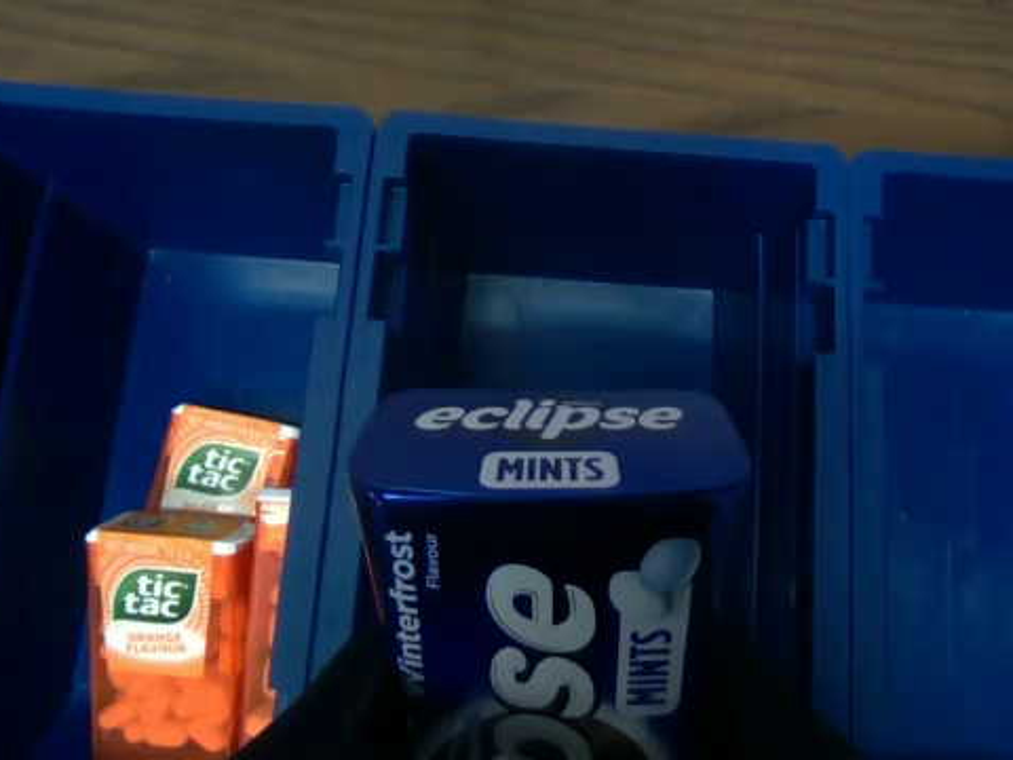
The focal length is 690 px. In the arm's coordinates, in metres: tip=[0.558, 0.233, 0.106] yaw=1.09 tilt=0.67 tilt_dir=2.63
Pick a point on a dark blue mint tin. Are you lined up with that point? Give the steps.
Dark blue mint tin: at (543, 552)
Spot straight below the gripper: (574, 599)
Gap right in the picture ≈ -0.004 m
Gap up in the picture ≈ 0.009 m
Picture right, in the arm's axes = (cos(yaw), sin(yaw)) = (cos(1.09), sin(1.09)) = (0.462, 0.887)
Picture up, in the arm's axes = (-sin(yaw), cos(yaw)) = (-0.887, 0.462)
Move = gap right · picture right + gap up · picture up = -0.004 · (0.462, 0.887) + 0.009 · (-0.887, 0.462) = (-0.010, 0.001) m
Target = tip + move = (0.558, 0.233) + (-0.010, 0.001) = (0.548, 0.234) m
Length of the move = √((-0.010)² + 0.001²) = 0.010 m
Lined up (within 0.02 m)? 0.010 < 0.02, so yes
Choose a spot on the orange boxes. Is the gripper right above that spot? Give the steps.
Orange boxes: at (186, 571)
Spot straight below the gripper: (574, 599)
Gap right in the picture ≈ -0.093 m
Gap up in the picture ≈ -0.005 m (measured parallel to the ground, though from here the point appears above the landing spot)
Picture right, in the arm's axes = (cos(yaw), sin(yaw)) = (cos(1.09), sin(1.09)) = (0.462, 0.887)
Picture up, in the arm's axes = (-sin(yaw), cos(yaw)) = (-0.887, 0.462)
Move = gap right · picture right + gap up · picture up = -0.093 · (0.462, 0.887) + (-0.005) · (-0.887, 0.462) = (-0.039, -0.085) m
Target = tip + move = (0.558, 0.233) + (-0.039, -0.085) = (0.519, 0.148) m
Length of the move = √((-0.039)² + (-0.085)²) = 0.094 m
Lined up (within 0.02 m)? 0.094 ≥ 0.02, so no
